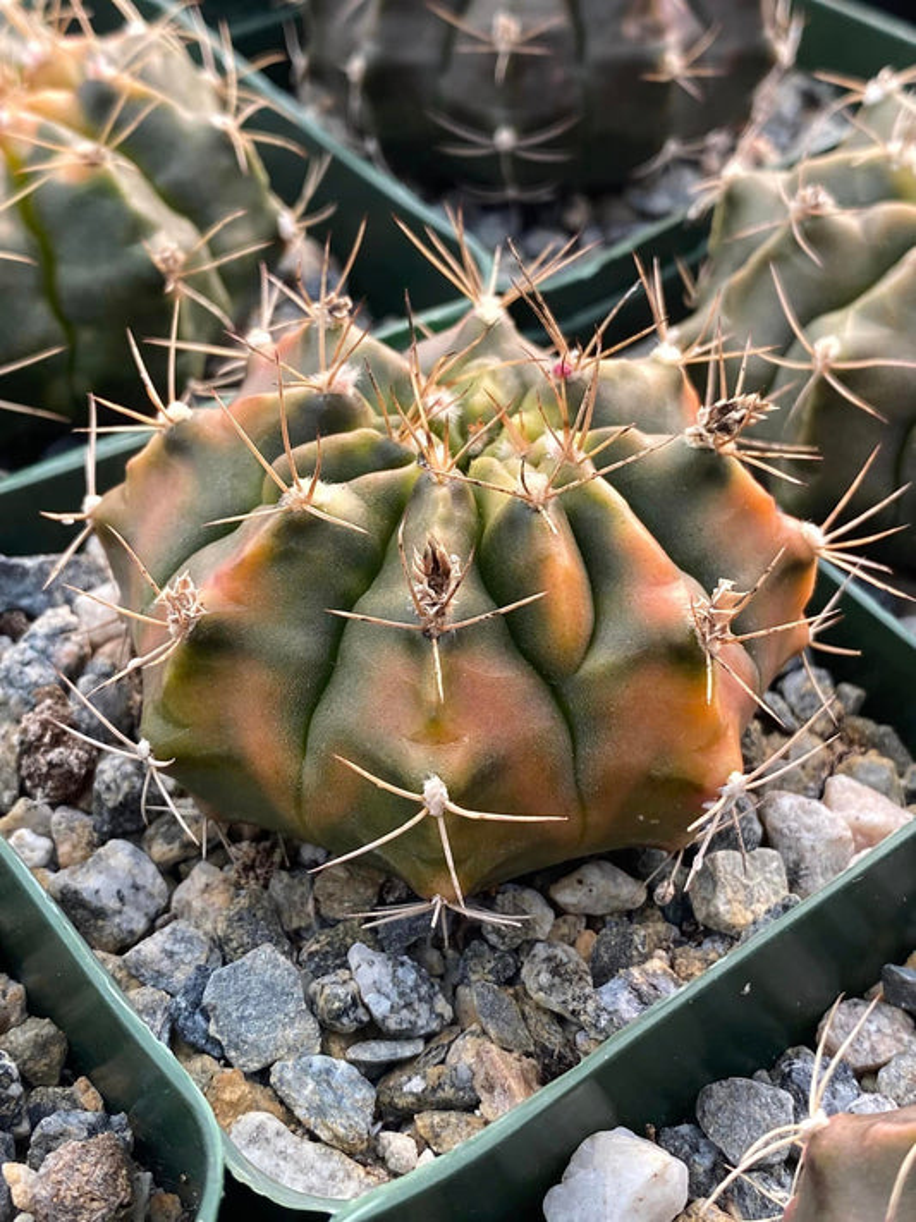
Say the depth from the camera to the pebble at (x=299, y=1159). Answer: The pebble at (x=299, y=1159) sits about 18.9 cm away.
